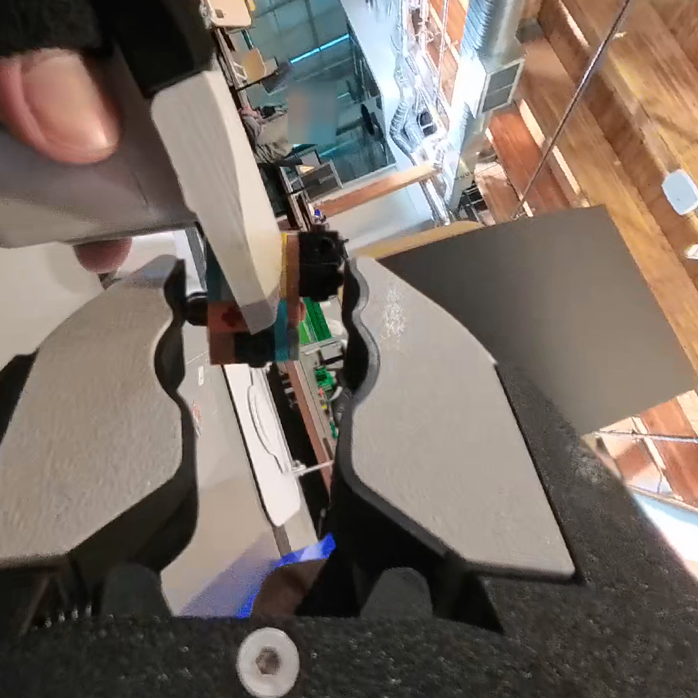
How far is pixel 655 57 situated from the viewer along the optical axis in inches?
140.56

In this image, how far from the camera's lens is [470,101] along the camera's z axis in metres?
4.760

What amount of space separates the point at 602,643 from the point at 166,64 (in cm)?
10.3

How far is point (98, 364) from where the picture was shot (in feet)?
0.281

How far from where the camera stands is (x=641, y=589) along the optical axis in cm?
7.0

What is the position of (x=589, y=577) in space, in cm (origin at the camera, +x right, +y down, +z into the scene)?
(2.7, 2.6, 7.1)

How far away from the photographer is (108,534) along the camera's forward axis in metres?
0.063

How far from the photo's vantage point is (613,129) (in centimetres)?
461.2

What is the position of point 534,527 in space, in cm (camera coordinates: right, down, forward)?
(2.2, 2.2, 7.5)

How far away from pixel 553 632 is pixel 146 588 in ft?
0.146

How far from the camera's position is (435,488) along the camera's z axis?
77 mm

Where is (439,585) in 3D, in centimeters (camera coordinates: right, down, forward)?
(1.0, 2.8, 7.1)

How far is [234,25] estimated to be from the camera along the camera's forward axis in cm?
269.8

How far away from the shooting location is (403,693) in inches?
2.10
